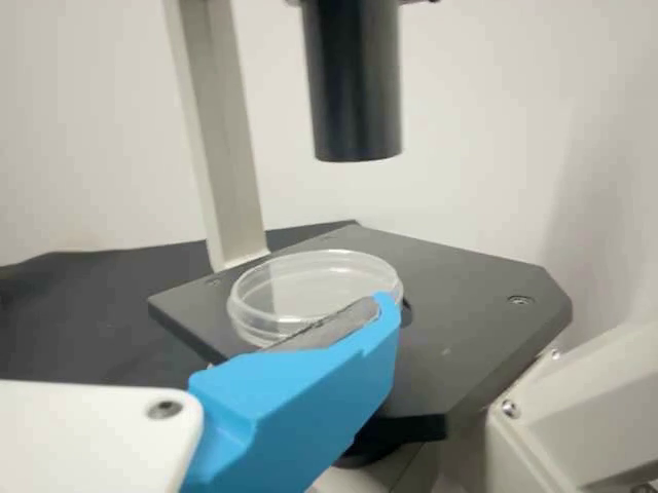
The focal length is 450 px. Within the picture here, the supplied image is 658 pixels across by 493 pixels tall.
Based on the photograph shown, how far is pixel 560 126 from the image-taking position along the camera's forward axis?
722 mm

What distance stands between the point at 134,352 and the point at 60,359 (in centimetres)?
8.7

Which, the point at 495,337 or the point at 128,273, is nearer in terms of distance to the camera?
the point at 495,337

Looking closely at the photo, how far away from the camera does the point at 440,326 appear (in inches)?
8.19

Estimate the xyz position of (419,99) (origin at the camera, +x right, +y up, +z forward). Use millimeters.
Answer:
(172, 279, 857)

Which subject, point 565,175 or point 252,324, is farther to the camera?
point 565,175

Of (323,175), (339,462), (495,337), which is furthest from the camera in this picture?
(323,175)

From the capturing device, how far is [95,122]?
2.776 ft

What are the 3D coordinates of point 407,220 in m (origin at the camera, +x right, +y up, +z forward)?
(0.167, 0.054, 0.959)

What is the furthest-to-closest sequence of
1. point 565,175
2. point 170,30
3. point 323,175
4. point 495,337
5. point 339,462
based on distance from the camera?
point 323,175, point 565,175, point 170,30, point 339,462, point 495,337

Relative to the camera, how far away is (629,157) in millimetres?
660

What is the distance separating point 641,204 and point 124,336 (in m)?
0.748

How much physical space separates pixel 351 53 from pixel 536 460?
0.174 m

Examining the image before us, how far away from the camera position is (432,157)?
882 millimetres

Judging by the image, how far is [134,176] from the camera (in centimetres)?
88.6

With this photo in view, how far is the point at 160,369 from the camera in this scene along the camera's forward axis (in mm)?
504

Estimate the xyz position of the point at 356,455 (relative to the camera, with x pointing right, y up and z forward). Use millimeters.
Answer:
(14, -108, 231)

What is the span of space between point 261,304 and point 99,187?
78.5 centimetres

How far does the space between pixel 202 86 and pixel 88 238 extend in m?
0.738

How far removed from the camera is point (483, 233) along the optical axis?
86.3cm

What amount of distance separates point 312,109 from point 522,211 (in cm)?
68.2

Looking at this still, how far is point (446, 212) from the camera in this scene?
0.902 meters
